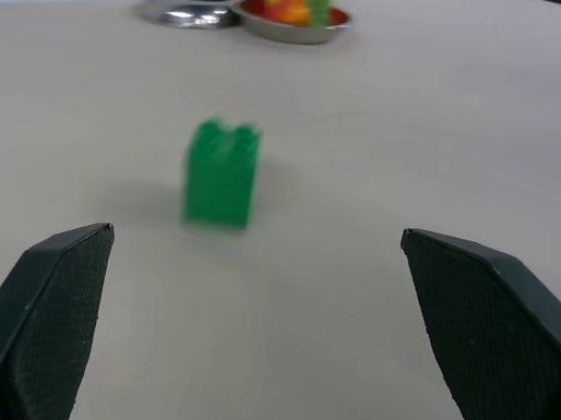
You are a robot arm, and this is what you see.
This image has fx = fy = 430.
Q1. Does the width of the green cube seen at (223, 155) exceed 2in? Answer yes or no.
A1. No

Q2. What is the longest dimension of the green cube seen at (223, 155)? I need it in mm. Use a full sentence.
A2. The maximum extent of the green cube seen at (223, 155) is roughly 47mm.

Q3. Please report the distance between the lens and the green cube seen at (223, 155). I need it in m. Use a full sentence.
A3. From the viewpoint of this photo, the green cube seen at (223, 155) is 0.197m away.

